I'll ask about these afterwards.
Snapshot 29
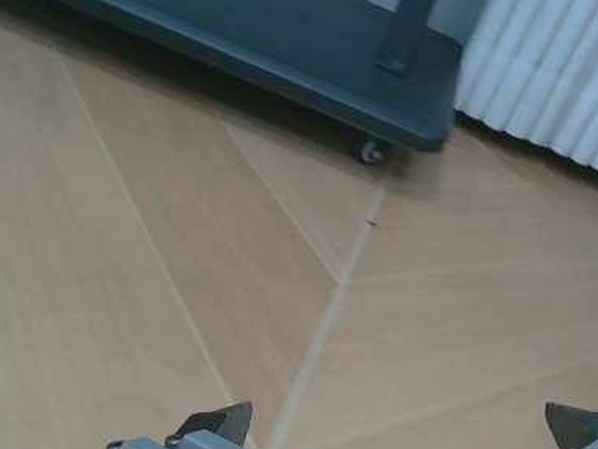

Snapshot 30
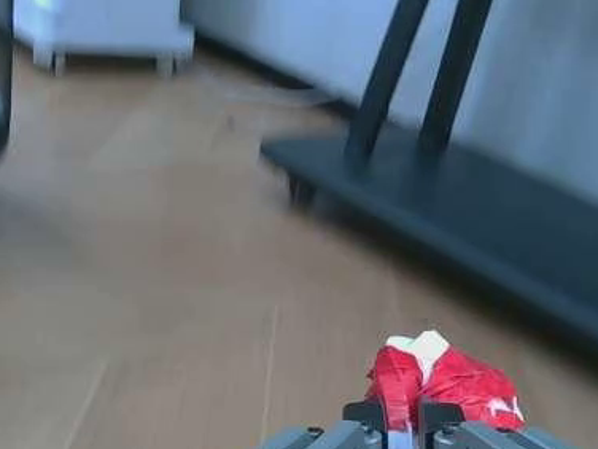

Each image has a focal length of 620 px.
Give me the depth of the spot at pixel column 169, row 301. Approx. 25.6 inches
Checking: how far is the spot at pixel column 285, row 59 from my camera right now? Approx. 59.4 inches
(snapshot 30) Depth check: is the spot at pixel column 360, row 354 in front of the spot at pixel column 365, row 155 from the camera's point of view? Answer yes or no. Yes
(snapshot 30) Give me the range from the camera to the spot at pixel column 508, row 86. Approx. 43.7 inches
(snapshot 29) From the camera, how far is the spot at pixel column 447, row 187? Approx. 29.8 inches
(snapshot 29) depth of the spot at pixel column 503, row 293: Approx. 23.8 inches
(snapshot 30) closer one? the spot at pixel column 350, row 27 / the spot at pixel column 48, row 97 The spot at pixel column 48, row 97
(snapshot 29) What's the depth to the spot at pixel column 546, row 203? Approx. 32.0 inches
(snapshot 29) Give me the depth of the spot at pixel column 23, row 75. Approx. 25.9 inches
